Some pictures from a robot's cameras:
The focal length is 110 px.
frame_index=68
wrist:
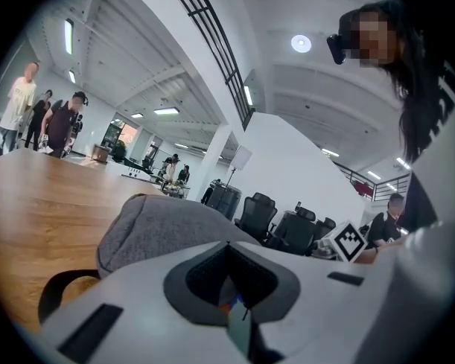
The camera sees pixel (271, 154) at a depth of 296 cm.
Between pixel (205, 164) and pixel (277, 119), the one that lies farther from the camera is pixel (277, 119).
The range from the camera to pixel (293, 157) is 276 cm.
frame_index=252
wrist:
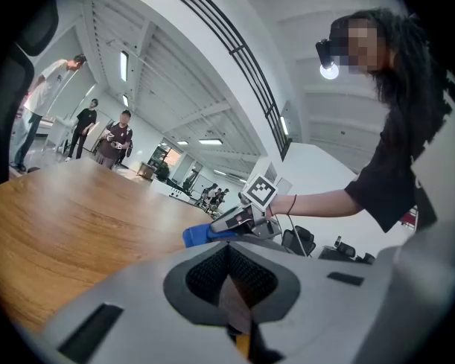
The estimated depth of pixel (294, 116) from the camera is 394 cm.
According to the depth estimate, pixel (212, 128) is 330 cm from the camera.
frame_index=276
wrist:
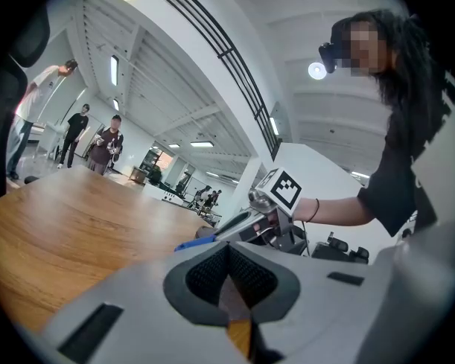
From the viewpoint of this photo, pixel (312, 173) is 270 cm away.
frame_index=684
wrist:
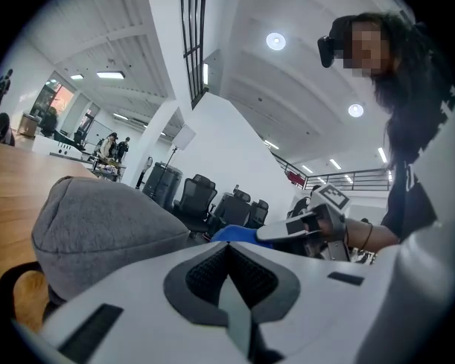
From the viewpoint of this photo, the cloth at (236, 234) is 19 cm away.
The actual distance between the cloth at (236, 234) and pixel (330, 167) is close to 959 cm.
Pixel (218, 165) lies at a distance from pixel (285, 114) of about 478 cm.
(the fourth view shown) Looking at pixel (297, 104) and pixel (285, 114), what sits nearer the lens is pixel (297, 104).
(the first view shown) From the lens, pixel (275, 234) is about 207 cm away.
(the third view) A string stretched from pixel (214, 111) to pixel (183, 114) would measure 140 cm.
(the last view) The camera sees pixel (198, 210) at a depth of 198 cm.
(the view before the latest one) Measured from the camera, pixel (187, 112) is 272 cm away.
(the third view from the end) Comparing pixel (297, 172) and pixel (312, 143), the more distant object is pixel (312, 143).
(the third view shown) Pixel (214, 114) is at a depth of 239 cm.
